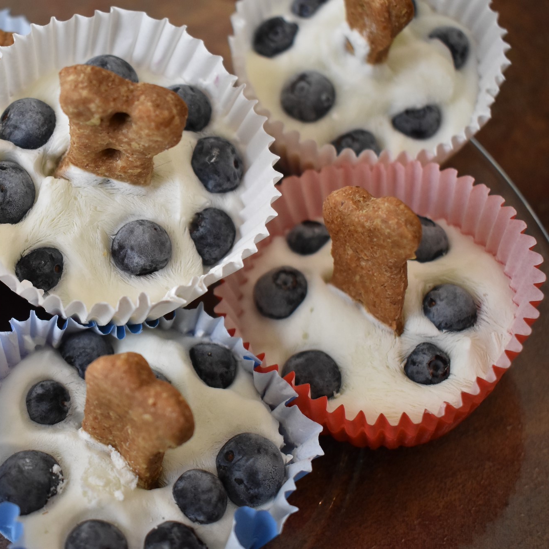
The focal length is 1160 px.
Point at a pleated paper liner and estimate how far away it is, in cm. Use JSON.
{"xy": [433, 206], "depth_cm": 26.1}
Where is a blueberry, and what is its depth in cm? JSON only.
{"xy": [250, 469], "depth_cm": 21.3}
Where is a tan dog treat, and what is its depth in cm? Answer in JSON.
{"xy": [371, 250], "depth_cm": 22.8}
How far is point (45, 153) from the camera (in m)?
0.234
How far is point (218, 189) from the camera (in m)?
0.237
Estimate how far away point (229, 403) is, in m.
0.223
